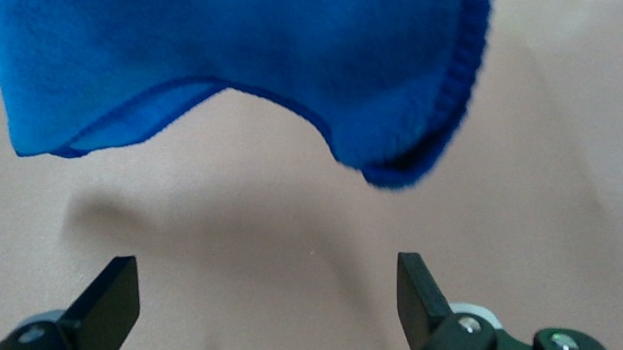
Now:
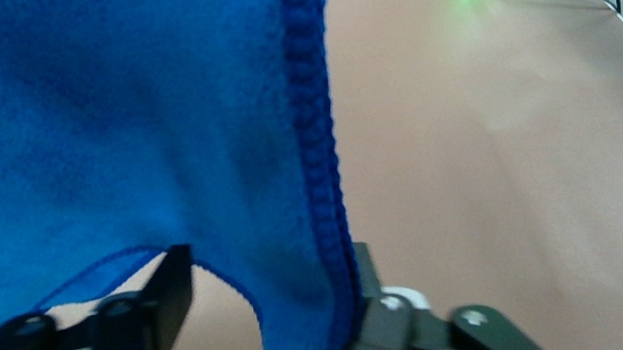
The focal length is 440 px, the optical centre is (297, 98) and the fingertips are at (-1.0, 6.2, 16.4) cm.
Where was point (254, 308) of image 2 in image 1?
[318, 127]
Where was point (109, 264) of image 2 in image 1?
[152, 103]
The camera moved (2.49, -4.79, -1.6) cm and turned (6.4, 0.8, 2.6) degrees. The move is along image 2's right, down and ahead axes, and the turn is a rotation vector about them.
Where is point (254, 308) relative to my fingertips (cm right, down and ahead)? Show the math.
Same point in image 1: (318, 127)
Lens distortion: small
With the camera's turn undone = (318, 127) rotated by (-6.4, -0.8, -2.6) degrees = (315, 176)
Disparity in y = 176 - 308 = -132 px
Pixels from centre = 176 - 98 = 78 px
Depth = (focal length * move down - pixels from centre * move ahead) / disparity = (440 * (-4.79) - 78 * (-1.6)) / (-132) = (-2107.6 - (-124.8)) / (-132) = -1982.8 / (-132) = 15.0 cm
Right of the camera = (x - centre x) * depth / focal length = (254 - 297) * 15.0 / 440 = -1.5 cm
Down from the camera = (y - centre y) * depth / focal length = (308 - 98) * 15.0 / 440 = 7.2 cm
Offset = (right, down, depth) - fingertips = (-1.5, 7.2, 15.0) - (-1.0, 6.2, 16.4) = (-0.5, 1.0, -1.4) cm
Would closing now pinch that exact spot? yes
